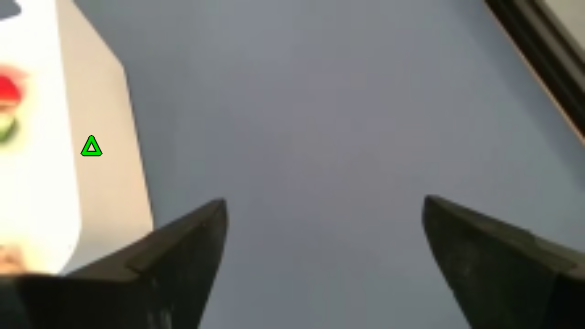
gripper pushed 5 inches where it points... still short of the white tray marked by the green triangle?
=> No
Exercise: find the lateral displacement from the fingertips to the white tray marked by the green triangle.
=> Left by 4.6 inches
